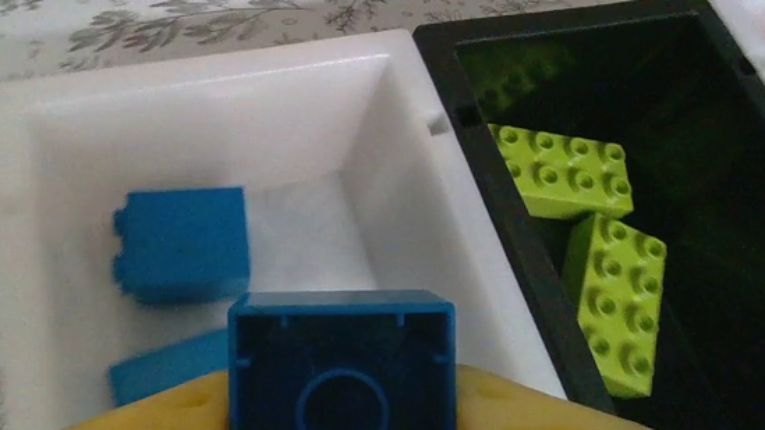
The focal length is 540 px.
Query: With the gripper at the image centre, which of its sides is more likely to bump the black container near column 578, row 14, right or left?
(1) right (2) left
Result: 1
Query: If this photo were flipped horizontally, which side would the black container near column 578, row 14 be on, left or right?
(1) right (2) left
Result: 2
